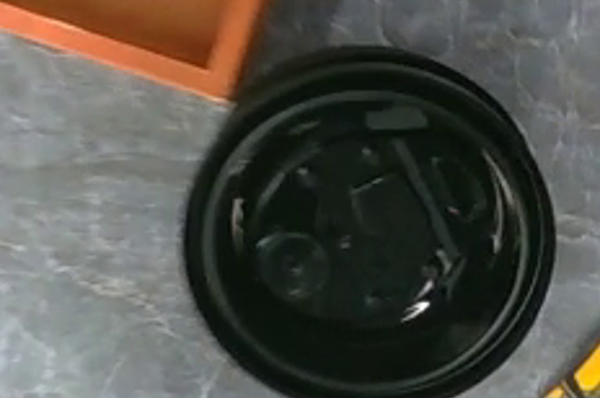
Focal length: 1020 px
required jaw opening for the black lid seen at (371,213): 8.8 cm
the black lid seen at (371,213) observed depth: 25.3 cm
